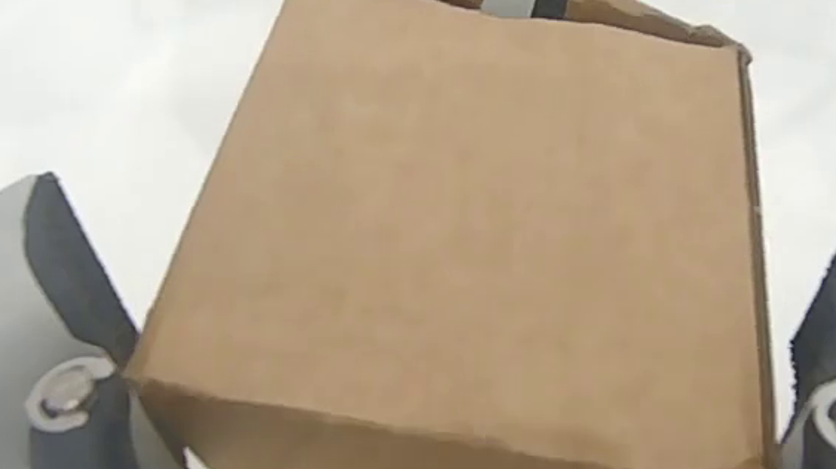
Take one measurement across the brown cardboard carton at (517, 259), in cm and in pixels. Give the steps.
Physical span ~ 7.8 cm
Edges: (195, 207), (764, 300)
Span in the image = sqrt((764 - 195)**2 + (300 - 207)**2) = 577 px
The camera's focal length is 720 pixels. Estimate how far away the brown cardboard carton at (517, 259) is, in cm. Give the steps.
Depth = focal length * physical span / span in the image = 720 * 7.8 / 577 = 9.7 cm
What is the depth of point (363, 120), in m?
0.11
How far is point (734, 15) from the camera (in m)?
0.26
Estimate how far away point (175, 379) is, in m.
0.08
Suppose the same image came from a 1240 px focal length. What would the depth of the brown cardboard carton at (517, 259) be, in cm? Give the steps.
Depth = focal length * physical span / span in the image = 1240 * 7.8 / 577 = 16.8 cm
